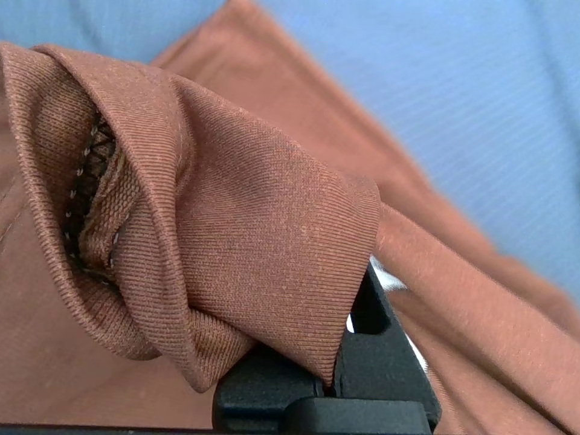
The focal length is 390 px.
Question: depth check: point (115, 48) vs point (577, 101), which is farther
Answer: point (577, 101)

Question: Point (507, 86) or point (452, 379): which one is farther away from the camera?
Answer: It's point (507, 86).

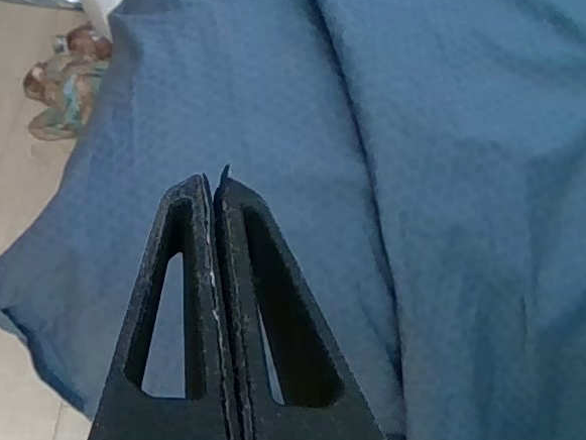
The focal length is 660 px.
Question: depth check: point (466, 51) vs point (18, 16), which is farther
Answer: point (18, 16)

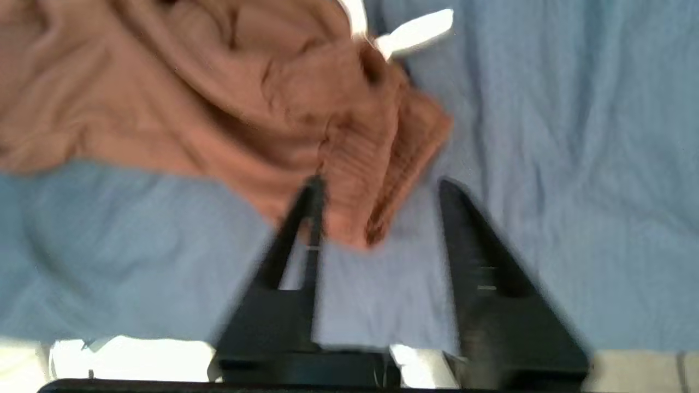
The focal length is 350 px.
Question: depth check: point (63, 93) vs point (419, 155), which is farther
Answer: point (63, 93)

